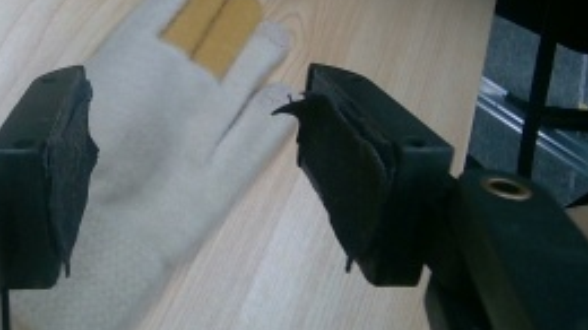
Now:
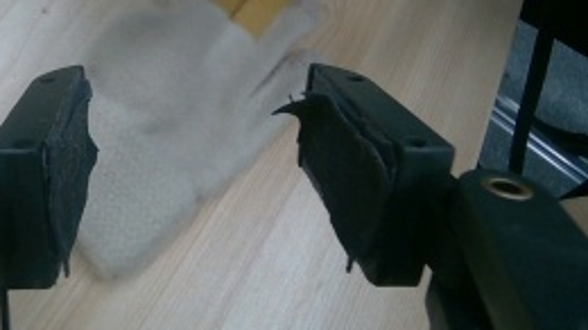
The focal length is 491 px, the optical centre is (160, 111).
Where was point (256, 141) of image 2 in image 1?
[227, 193]
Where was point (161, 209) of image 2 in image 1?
[127, 287]
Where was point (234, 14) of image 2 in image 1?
[194, 53]
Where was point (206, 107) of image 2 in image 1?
[171, 160]
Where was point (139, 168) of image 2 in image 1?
[99, 243]
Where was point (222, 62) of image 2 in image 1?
[185, 107]
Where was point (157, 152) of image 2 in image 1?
[119, 221]
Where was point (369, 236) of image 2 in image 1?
on the gripper
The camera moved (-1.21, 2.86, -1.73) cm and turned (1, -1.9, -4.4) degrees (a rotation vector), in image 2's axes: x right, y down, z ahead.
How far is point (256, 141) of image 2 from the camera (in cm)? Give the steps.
Same point in image 1: (227, 193)
Lens distortion: small
Corrected for the turn = (227, 193) rotated by (-1, 1.9, 4.4) degrees = (237, 208)
Disparity in y = 208 − 141 = 67 px
Pixels from centre = 208 − 111 = 97 px
Depth = (focal length × move down − pixels from centre × move ahead) / disparity = (491 × 2.86 − 97 × (-1.73)) / 67 = (1404.26 − (-167.81)) / 67 = 1572.07 / 67 = 23.5 cm
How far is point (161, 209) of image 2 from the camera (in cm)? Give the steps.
Same point in image 1: (127, 287)
Lens distortion: small
Corrected for the turn = (127, 287) rotated by (-1, 1.9, 4.4) degrees = (129, 294)
Disparity in y = 294 − 209 = 85 px
Pixels from centre = 294 − 111 = 183 px
Depth = (focal length × move down − pixels from centre × move ahead) / disparity = (491 × 2.86 − 183 × (-1.73)) / 85 = (1404.26 − (-316.59)) / 85 = 1720.85 / 85 = 20.2 cm
